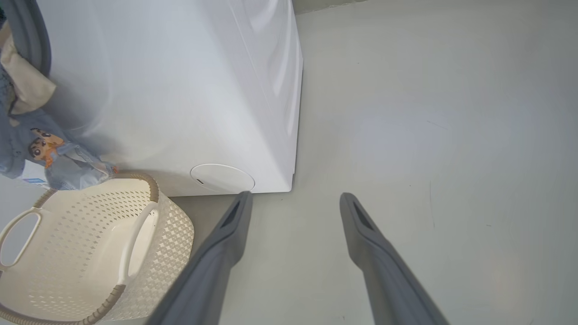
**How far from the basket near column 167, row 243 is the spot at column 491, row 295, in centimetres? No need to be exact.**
Somewhere around 44 cm.

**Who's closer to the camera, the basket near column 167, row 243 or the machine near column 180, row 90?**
the machine

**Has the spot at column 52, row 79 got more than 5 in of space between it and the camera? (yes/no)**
yes

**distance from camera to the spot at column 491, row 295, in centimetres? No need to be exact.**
Somewhere near 26 cm.

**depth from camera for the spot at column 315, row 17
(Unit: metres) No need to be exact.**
I'd say 0.74 m.

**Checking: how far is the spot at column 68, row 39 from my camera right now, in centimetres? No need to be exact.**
About 19 cm.

